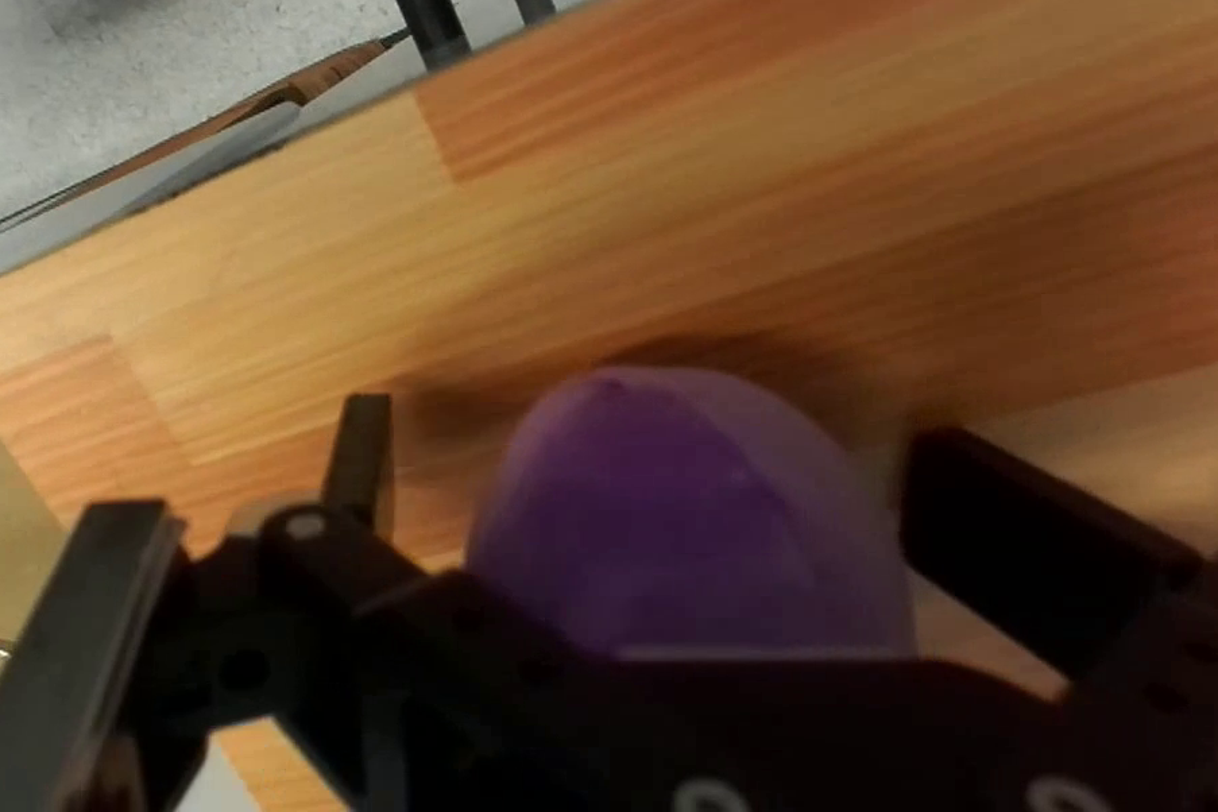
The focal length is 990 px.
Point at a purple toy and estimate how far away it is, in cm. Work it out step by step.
Location: (684, 501)
Edge pixels: (483, 513), (884, 513)
Apparent span = 884 - 483 = 401 px
Real span ≈ 5.4 cm
Depth = focal length × real span / apparent span = 990 × 5.4 / 401 = 13.3 cm
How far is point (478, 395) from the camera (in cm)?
16.4
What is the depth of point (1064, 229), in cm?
13.2
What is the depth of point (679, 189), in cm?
14.2
